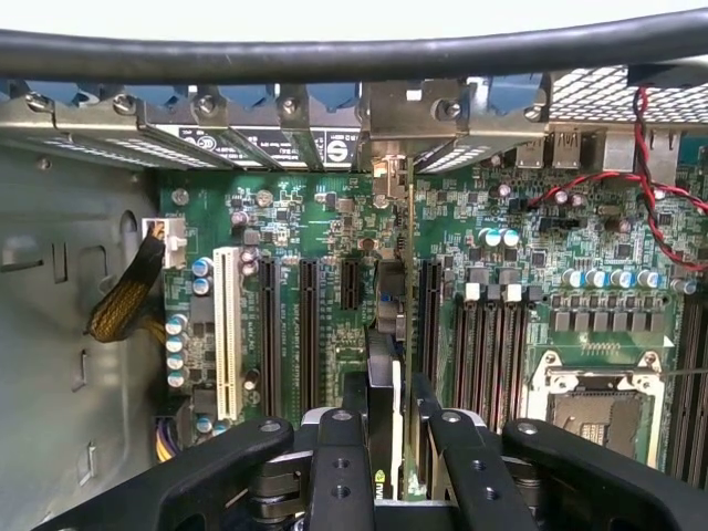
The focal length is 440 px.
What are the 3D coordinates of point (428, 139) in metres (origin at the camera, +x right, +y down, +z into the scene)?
(0.020, -0.034, 0.113)

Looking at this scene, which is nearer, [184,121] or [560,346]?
[184,121]

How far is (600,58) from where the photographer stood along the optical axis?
0.069m

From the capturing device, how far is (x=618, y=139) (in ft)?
0.627

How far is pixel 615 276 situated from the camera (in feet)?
0.739

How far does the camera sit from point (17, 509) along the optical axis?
0.134m

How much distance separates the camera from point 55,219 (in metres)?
0.149

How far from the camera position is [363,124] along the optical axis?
0.360 ft

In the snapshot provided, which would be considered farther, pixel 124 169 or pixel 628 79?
pixel 124 169

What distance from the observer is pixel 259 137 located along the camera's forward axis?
0.407 feet

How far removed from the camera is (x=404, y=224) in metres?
0.222

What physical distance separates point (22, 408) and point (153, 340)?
0.291 feet

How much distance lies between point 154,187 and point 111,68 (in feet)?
0.554

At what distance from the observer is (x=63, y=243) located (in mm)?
154

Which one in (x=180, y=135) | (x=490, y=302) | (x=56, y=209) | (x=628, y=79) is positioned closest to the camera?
(x=628, y=79)

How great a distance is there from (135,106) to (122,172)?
0.101m

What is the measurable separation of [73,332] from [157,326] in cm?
6.0

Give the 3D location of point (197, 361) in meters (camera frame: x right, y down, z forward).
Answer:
(-0.081, 0.047, 0.225)

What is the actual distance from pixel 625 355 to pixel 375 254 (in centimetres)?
14.7

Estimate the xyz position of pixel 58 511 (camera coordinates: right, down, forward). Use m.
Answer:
(-0.105, 0.086, 0.153)

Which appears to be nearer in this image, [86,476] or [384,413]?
[384,413]

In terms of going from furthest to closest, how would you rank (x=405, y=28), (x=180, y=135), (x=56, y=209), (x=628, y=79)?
(x=56, y=209) > (x=180, y=135) > (x=628, y=79) > (x=405, y=28)

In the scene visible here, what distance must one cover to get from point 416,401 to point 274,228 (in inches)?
4.80
